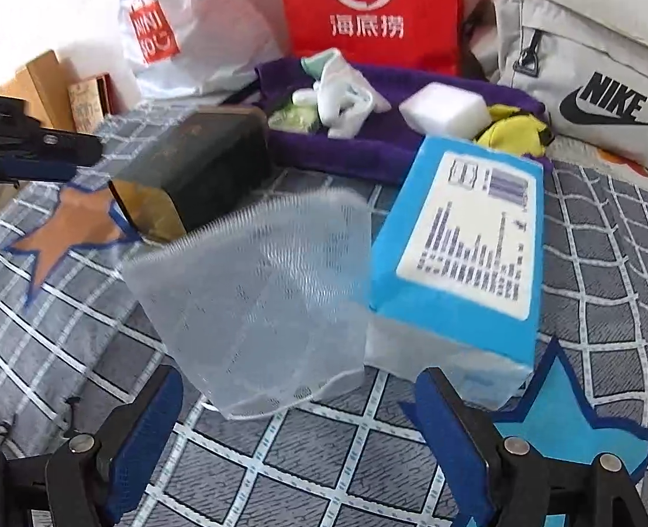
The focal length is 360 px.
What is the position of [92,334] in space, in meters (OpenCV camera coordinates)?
(-0.162, 0.049, 0.212)

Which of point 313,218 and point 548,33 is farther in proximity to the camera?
point 548,33

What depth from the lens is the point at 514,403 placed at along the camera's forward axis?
166 millimetres

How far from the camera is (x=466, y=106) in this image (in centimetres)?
26.8

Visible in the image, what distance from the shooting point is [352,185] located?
0.983ft

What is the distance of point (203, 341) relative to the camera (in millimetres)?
133

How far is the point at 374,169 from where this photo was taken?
0.285 m

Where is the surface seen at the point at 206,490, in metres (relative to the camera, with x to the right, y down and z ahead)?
(-0.058, 0.115, 0.149)

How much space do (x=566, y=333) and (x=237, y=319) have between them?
200mm

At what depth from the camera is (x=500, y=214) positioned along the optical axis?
0.593 feet

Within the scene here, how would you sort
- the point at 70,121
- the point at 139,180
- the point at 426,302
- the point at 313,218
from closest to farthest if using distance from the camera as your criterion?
1. the point at 313,218
2. the point at 426,302
3. the point at 139,180
4. the point at 70,121

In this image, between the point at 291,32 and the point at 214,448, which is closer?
the point at 214,448

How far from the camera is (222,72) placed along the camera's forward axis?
0.441 meters

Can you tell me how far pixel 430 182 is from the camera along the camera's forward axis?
0.203 metres

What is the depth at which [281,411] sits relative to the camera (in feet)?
0.570

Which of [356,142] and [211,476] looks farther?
[356,142]

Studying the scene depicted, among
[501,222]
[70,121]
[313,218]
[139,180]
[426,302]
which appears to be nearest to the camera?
[313,218]

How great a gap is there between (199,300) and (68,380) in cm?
15.8

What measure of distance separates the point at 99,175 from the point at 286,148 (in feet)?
0.786

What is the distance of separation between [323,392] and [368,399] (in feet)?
0.079

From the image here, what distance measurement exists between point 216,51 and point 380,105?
9.41 inches

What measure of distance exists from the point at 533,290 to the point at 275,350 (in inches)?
4.80

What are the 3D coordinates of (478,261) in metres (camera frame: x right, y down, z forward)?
(0.074, -0.001, 0.161)
